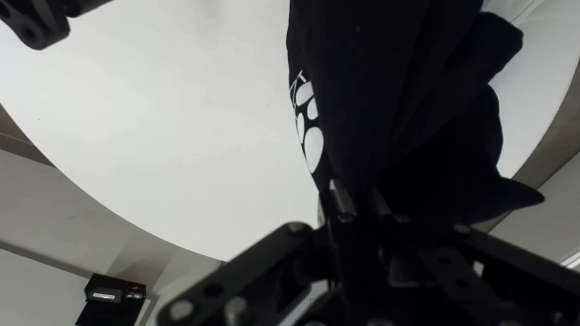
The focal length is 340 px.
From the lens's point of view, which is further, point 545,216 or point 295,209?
point 545,216

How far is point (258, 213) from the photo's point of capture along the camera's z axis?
0.699m

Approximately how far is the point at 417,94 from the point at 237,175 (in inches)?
19.90

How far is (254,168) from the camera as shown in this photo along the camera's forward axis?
24.58 inches

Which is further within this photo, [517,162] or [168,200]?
[168,200]

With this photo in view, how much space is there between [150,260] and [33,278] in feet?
1.529

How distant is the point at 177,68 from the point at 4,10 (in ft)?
0.960

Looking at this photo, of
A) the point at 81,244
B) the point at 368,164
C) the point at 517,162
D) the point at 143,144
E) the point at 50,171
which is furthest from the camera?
the point at 50,171

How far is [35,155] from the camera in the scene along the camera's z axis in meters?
1.968

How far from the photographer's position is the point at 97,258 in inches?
61.54

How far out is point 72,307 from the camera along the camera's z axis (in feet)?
4.553

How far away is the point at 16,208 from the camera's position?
170.7 cm

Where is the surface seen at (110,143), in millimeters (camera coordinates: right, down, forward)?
(-347, -37, 664)

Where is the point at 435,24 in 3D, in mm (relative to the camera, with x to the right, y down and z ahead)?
(70, -67, 168)

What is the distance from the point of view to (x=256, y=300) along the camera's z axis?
96 millimetres

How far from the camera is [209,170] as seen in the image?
0.650 metres

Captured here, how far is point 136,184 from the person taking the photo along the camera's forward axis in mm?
724

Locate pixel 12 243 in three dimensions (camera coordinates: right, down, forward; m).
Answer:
(-1.262, 0.368, 1.559)

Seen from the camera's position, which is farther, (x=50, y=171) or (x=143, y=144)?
(x=50, y=171)

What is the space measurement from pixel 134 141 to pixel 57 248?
4.223 feet

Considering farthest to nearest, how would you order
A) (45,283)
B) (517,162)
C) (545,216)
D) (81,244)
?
(81,244) > (45,283) > (545,216) > (517,162)

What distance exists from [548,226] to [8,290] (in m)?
2.105

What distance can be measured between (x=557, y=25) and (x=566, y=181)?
113.6cm
